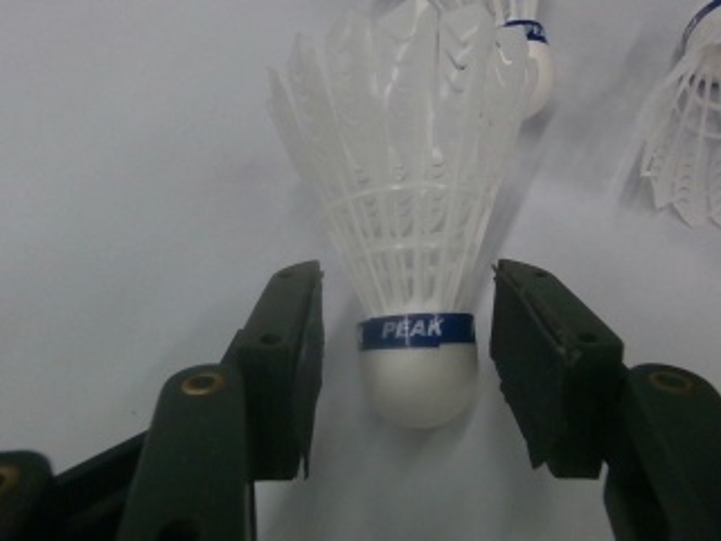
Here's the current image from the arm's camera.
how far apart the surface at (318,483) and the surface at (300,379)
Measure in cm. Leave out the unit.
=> 4.5
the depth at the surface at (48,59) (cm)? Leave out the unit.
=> 17.1
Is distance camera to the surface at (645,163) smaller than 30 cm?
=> yes
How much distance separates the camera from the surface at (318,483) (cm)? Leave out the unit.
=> 10.7
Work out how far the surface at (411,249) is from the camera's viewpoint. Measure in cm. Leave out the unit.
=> 8.7
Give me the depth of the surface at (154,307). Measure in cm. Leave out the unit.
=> 12.6
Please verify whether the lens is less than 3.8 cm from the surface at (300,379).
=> no
